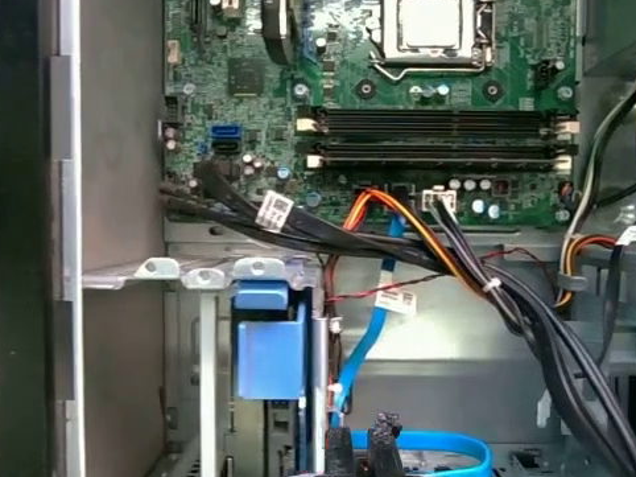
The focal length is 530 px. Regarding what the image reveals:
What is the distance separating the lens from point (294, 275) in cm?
18.2

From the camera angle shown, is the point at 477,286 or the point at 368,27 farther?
the point at 368,27

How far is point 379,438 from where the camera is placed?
15.1 centimetres

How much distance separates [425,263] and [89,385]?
0.164m

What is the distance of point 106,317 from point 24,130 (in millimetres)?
111

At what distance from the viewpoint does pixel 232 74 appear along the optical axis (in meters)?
0.310

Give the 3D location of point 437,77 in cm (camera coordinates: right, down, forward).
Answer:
(7.1, -9.5, 30.8)

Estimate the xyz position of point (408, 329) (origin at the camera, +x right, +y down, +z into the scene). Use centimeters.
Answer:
(5.8, 5.8, 33.2)

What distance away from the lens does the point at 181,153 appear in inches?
12.25

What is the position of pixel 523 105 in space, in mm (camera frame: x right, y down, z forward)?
(122, -79, 308)

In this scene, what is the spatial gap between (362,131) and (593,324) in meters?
0.162

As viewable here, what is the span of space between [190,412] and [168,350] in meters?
0.042

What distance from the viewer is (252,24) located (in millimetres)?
310

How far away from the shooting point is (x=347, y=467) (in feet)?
0.435

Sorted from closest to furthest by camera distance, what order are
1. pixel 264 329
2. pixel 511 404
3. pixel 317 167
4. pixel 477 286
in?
1. pixel 264 329
2. pixel 477 286
3. pixel 317 167
4. pixel 511 404

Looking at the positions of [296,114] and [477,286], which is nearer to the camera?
[477,286]

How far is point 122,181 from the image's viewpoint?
0.843ft

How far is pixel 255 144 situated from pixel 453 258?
0.134 m

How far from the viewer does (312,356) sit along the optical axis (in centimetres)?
18.5

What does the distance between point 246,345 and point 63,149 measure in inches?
3.32

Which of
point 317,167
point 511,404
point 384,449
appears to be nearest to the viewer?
point 384,449

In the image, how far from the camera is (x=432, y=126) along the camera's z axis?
0.302 meters

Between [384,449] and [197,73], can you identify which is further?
[197,73]
